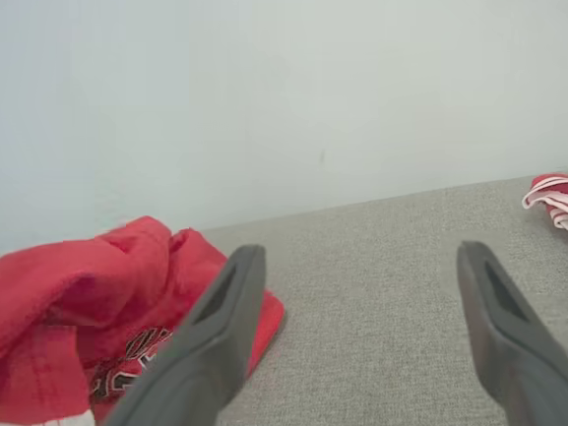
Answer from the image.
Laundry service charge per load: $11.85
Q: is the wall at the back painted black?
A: no, it's a pale whitish color
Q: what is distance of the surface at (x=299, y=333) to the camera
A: 27.6cm.
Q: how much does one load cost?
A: $11.85
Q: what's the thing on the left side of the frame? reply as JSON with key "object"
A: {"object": "crumpled red cloth"}
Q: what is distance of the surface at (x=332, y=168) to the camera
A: 59.2cm.
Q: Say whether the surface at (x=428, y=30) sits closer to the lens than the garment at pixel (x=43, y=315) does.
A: No.
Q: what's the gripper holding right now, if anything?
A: nothing, the jaws are open and empty
